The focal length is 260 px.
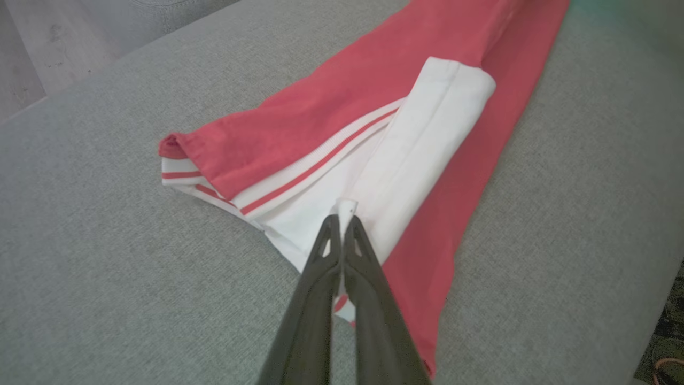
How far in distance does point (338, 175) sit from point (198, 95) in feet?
0.461

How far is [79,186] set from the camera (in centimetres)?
16.9

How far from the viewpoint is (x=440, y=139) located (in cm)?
13.0

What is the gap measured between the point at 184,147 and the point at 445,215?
152 millimetres

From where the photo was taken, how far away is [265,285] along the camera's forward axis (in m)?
0.141

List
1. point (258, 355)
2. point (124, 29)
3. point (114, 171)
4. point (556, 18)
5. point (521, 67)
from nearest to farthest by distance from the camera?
point (258, 355), point (114, 171), point (521, 67), point (556, 18), point (124, 29)

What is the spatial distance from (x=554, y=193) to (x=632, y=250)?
0.065m

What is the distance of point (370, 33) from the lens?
8.18 inches

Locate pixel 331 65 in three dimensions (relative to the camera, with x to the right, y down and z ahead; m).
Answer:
(-0.008, -0.102, 0.191)

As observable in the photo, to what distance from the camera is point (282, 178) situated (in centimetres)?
14.9

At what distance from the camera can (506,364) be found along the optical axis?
0.132 meters

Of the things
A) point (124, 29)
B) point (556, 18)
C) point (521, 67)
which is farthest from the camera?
point (124, 29)

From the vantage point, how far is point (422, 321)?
13.3 cm

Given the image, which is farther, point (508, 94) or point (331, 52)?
point (331, 52)

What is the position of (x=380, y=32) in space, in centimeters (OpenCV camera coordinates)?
(3.1, -13.9, 20.8)

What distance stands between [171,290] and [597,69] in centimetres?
37.3

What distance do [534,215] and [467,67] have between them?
0.101 metres

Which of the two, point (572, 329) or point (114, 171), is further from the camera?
point (114, 171)

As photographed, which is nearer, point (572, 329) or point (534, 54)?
point (572, 329)

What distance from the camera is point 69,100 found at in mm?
216

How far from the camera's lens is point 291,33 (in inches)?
9.23

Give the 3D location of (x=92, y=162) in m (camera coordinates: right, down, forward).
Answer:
(-0.177, -0.029, 0.178)

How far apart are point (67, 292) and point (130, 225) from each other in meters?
0.048
